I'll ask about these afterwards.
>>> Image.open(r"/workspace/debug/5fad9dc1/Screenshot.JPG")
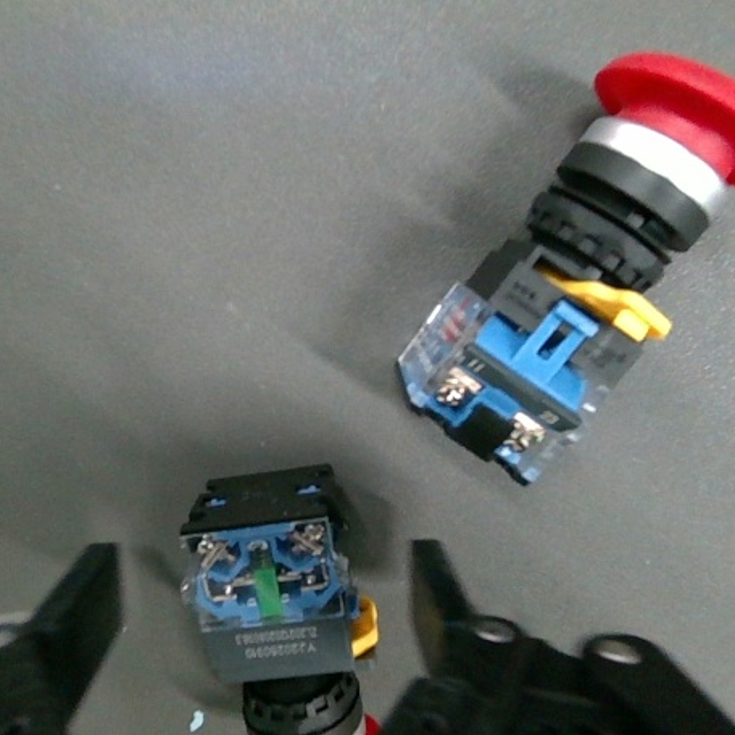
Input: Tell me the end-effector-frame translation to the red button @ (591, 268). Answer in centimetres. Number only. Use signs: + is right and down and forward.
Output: [6.3, -8.3, -4.2]
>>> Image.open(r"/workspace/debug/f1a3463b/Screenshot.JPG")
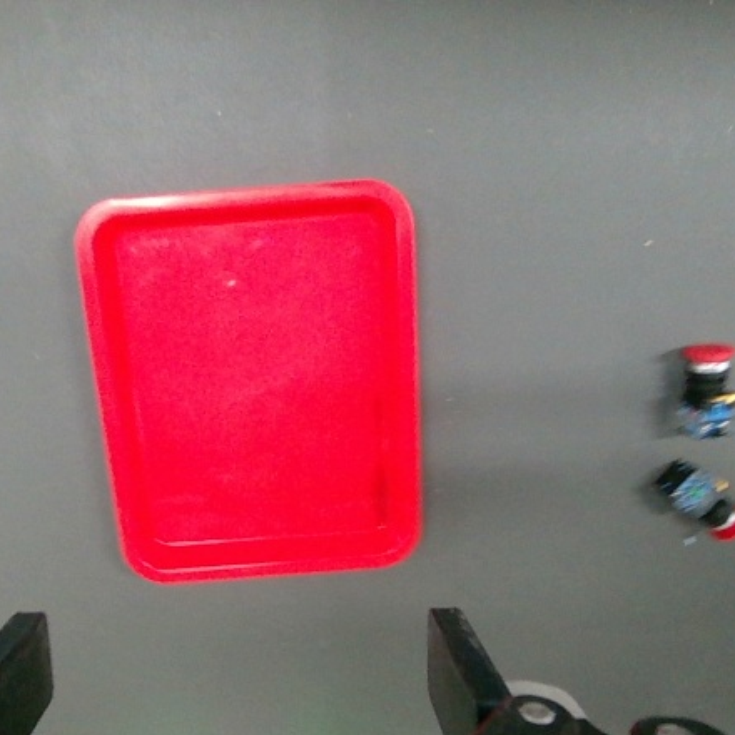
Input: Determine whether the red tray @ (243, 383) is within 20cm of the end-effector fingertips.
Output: No
